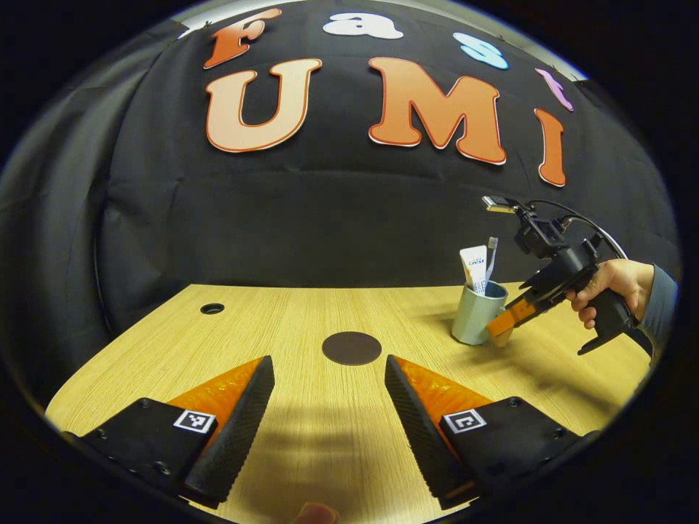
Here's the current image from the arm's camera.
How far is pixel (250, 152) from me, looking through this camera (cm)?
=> Around 44.1 centimetres.
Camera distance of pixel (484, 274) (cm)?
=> That's 33.8 centimetres.
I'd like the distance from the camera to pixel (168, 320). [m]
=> About 0.342 metres.
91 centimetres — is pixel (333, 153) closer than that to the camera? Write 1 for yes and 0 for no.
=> 1
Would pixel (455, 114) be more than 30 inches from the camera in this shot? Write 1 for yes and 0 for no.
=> 0
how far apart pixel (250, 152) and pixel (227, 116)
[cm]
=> ~13.9 centimetres
